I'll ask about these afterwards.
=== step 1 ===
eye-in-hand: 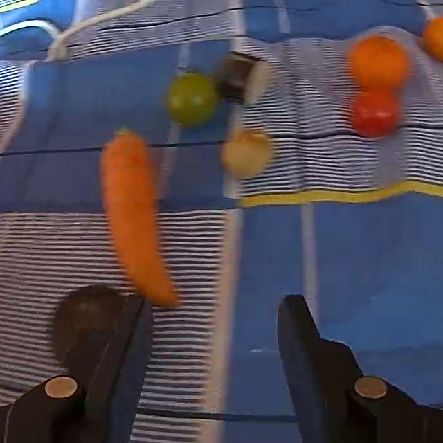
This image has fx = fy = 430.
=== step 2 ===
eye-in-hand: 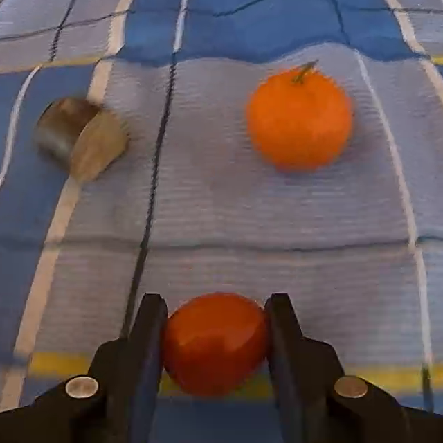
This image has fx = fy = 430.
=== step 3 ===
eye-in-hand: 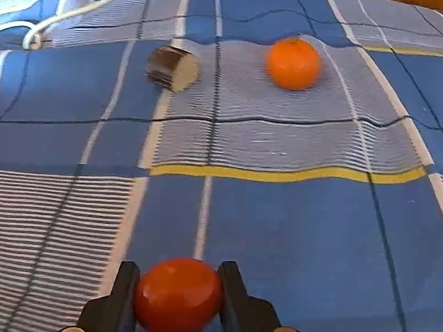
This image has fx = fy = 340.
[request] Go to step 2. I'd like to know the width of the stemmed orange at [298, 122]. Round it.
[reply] From the image, the width of the stemmed orange at [298, 122] is estimated at 4cm.
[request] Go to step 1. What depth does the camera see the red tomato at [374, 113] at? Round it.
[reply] The depth of the red tomato at [374, 113] is 22cm.
